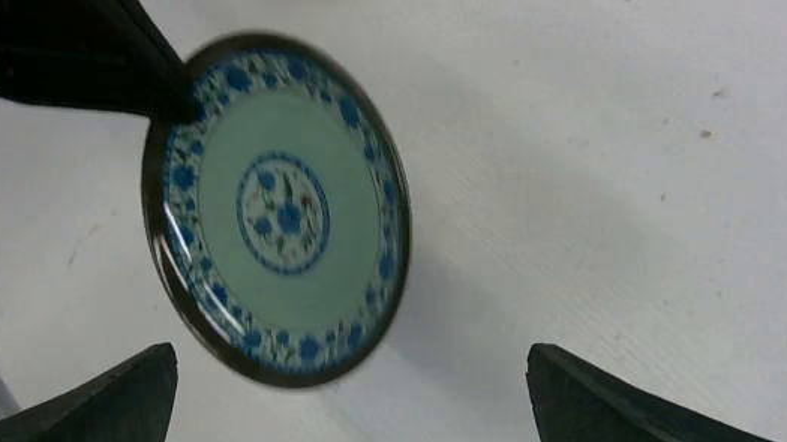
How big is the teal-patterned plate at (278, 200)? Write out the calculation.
Physical span: about 14.9 cm
Edges: (276, 36), (276, 384)
Span in pixels = 384 - 36 = 348 px
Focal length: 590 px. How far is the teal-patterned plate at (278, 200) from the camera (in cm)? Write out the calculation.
Depth = focal length * physical span / span in pixels = 590 * 14.9 / 348 = 25.3 cm
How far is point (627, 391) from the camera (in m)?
0.11
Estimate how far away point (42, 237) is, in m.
0.50
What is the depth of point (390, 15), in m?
0.44
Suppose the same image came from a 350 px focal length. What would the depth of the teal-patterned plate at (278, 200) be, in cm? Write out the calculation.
Depth = focal length * physical span / span in pixels = 350 * 14.9 / 348 = 15.0 cm
